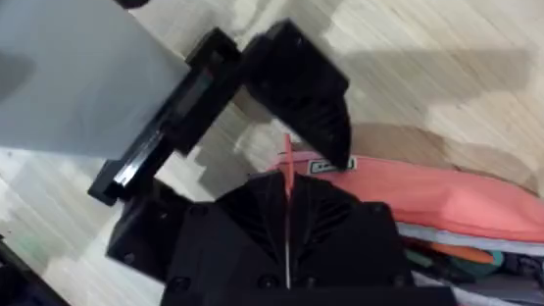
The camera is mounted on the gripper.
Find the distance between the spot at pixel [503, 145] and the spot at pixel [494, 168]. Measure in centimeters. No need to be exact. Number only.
2
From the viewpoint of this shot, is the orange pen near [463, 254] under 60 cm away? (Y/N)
Y
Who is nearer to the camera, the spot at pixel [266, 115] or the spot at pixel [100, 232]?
spot at pixel [266, 115]
